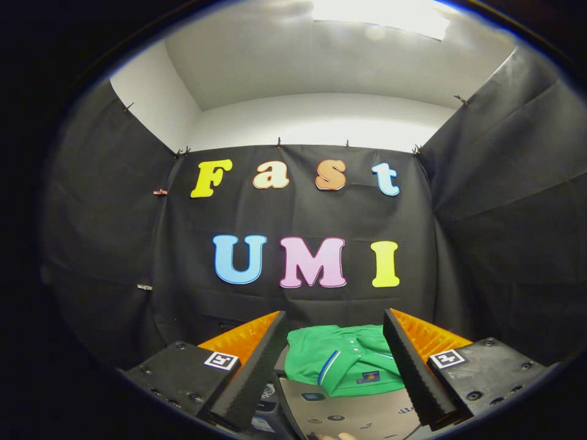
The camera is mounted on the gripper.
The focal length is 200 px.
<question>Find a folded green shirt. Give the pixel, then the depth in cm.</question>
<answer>(341,362), 28.6cm</answer>
